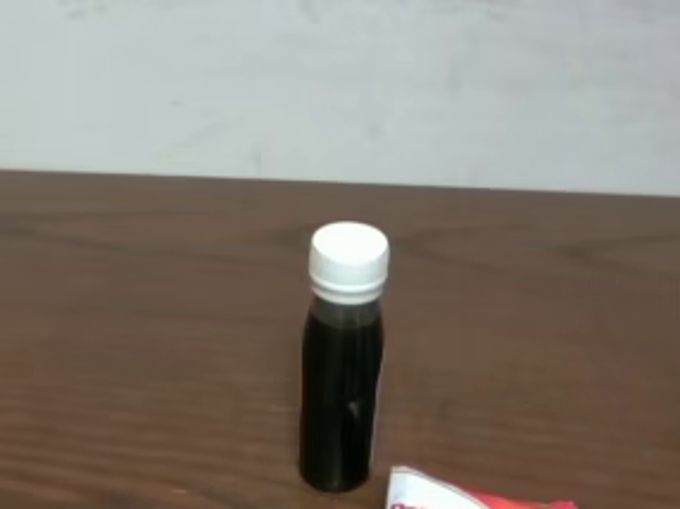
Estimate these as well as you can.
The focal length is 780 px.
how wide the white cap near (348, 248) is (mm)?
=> ~28 millimeters
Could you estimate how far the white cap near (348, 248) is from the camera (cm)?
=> ~28.7 centimeters
